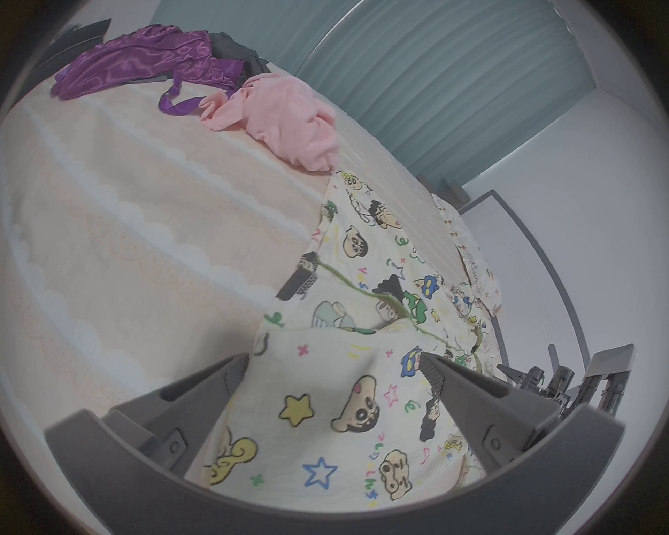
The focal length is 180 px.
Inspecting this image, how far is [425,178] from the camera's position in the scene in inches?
56.86

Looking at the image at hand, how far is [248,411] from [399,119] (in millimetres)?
1639

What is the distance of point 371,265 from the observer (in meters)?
0.21

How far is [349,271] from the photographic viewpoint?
18.6 centimetres

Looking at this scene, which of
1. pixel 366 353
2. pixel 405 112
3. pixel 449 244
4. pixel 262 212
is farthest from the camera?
pixel 405 112

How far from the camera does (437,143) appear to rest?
116.3 centimetres

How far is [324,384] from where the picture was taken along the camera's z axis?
0.359 ft

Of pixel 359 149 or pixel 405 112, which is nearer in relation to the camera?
pixel 359 149

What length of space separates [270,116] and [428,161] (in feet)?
5.30

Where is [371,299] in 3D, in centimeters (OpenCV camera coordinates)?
(4.1, 3.4, 18.8)

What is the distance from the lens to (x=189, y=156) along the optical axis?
0.415ft

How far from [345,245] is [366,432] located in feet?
0.58

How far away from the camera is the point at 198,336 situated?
0.08m

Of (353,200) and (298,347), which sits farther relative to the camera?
(353,200)

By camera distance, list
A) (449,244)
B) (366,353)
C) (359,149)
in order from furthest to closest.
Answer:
(449,244)
(359,149)
(366,353)

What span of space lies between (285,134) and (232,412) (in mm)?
270

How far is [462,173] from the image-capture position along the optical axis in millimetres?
1339

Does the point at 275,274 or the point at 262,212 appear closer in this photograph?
the point at 275,274

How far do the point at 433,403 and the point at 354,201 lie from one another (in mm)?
288

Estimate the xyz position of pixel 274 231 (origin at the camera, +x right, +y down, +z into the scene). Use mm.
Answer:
(-52, -31, 153)

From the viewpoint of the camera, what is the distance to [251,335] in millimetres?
102

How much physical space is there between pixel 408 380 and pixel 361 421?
78 mm

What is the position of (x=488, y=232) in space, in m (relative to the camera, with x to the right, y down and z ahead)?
(1.082, -0.240, 1.002)
